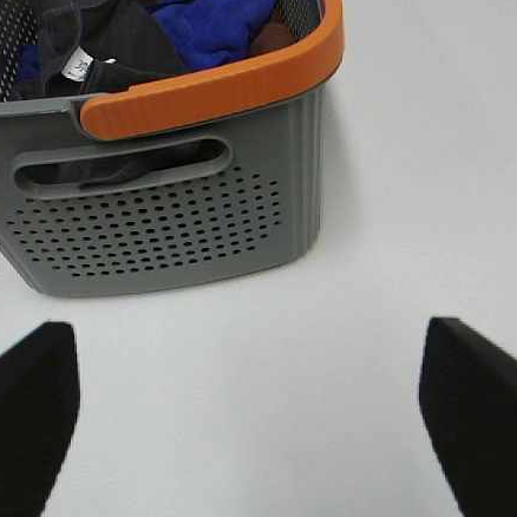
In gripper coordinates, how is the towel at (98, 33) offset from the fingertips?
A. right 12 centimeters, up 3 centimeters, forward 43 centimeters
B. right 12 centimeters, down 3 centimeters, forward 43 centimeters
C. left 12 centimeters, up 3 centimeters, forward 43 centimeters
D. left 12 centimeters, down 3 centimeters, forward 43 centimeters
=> C
